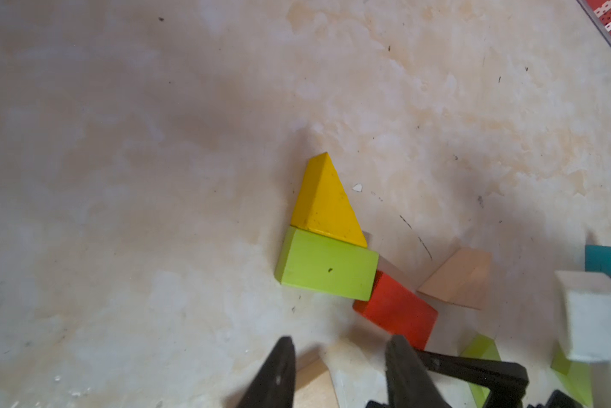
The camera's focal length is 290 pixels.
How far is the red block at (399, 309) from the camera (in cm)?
18.5
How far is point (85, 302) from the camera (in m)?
0.131
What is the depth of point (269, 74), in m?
0.173
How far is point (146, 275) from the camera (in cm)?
14.1
